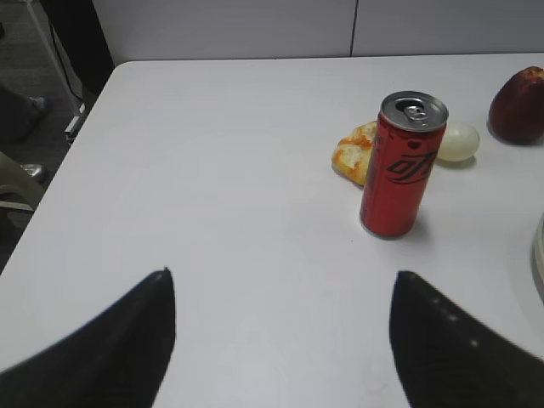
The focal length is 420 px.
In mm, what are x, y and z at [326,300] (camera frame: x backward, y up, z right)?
(-387, -100, 48)

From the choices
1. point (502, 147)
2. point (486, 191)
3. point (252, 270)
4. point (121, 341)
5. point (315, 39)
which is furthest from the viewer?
point (315, 39)

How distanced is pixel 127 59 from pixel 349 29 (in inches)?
14.30

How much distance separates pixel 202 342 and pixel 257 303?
0.190ft

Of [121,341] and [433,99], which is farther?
[433,99]

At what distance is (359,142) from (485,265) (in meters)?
0.20

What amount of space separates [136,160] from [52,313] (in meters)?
0.21

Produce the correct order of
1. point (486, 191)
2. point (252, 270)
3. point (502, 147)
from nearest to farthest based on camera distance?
1. point (252, 270)
2. point (486, 191)
3. point (502, 147)

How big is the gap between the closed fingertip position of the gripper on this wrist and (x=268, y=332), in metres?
0.26

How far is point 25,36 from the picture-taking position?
2397 mm

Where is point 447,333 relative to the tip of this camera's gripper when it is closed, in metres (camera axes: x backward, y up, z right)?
(0.034, 0.004, 0.033)

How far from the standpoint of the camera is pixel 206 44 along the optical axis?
67.4 centimetres

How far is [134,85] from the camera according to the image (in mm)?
645

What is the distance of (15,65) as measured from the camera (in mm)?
2198

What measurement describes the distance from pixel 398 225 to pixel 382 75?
1.041 ft

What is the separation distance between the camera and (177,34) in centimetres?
66.2

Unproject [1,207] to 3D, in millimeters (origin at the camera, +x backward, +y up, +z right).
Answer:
(-1353, -50, -878)

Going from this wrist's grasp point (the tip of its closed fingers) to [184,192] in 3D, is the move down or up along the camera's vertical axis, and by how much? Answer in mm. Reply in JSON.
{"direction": "up", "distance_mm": 32}

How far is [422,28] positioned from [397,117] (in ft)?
1.27

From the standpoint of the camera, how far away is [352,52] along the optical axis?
68.1cm

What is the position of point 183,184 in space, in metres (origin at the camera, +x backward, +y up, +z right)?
(-0.495, 0.009, -0.108)

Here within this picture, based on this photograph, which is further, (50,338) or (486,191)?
(486,191)

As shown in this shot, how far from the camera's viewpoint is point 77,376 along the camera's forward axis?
69 mm

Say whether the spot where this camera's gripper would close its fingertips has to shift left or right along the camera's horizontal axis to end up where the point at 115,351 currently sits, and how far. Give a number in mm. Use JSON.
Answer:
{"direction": "left", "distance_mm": 33}

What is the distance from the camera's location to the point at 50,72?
83.88 inches

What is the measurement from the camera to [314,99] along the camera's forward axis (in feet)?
2.00
